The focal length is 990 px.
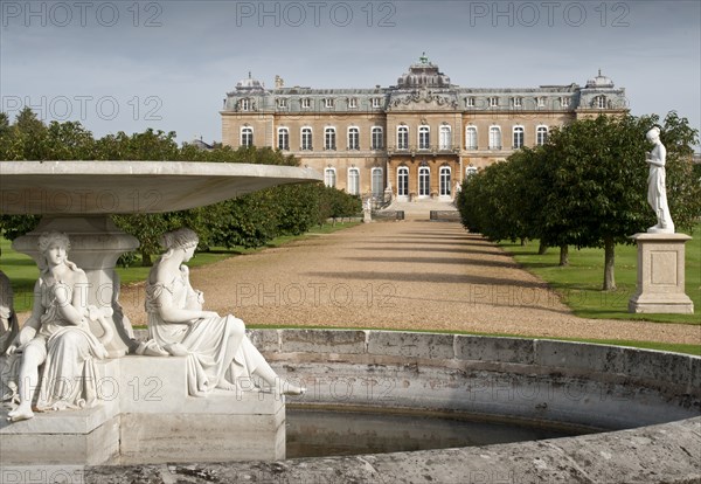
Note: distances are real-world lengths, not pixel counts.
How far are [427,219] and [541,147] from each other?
164 feet

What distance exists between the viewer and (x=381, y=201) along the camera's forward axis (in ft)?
261

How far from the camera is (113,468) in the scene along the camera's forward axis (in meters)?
3.67

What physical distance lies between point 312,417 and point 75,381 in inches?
92.5

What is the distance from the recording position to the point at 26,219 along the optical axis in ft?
51.2

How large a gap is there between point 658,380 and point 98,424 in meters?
3.74

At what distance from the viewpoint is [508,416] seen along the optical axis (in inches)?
283

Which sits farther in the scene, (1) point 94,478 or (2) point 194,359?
(2) point 194,359

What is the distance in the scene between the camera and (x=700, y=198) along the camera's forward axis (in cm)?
1770

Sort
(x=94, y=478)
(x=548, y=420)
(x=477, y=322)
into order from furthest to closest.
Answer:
(x=477, y=322) > (x=548, y=420) > (x=94, y=478)

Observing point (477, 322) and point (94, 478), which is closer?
point (94, 478)

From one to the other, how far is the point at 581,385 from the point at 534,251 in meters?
24.7

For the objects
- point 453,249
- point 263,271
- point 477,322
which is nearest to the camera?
point 477,322

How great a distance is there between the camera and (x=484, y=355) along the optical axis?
24.6 feet

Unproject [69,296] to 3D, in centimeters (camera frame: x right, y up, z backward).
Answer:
(-154, -30, -545)

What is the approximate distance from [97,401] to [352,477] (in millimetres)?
2262

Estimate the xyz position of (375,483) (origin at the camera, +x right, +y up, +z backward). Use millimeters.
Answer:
(90, -862, -3549)

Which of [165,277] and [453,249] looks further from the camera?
[453,249]

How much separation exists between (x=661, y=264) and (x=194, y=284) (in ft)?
28.9

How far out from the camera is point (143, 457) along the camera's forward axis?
18.4 feet

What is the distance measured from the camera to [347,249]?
31734mm

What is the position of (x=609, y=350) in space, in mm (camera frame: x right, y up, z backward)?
(1833, -765, -7035)

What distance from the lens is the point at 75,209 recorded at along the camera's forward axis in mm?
5605
